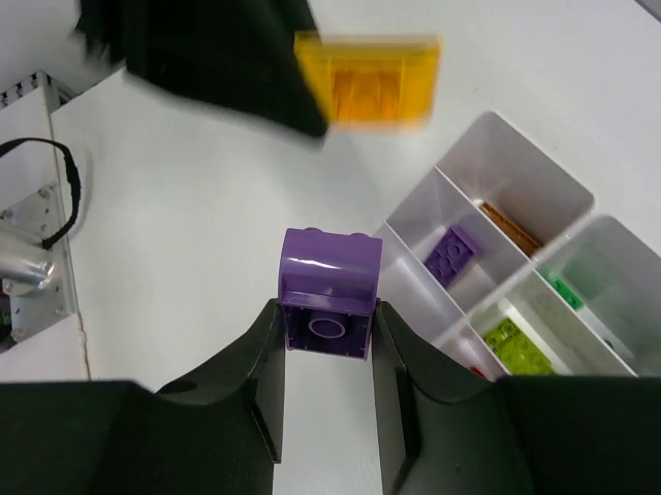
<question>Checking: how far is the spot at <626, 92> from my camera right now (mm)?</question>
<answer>380 mm</answer>
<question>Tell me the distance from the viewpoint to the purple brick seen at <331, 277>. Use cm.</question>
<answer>12.6 cm</answer>
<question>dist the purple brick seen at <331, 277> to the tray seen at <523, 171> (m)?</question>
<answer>0.219 m</answer>
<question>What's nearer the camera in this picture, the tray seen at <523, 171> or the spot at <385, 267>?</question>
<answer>the tray seen at <523, 171></answer>
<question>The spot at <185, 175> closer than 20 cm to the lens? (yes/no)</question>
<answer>no</answer>
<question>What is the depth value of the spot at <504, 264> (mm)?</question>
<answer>298 mm</answer>
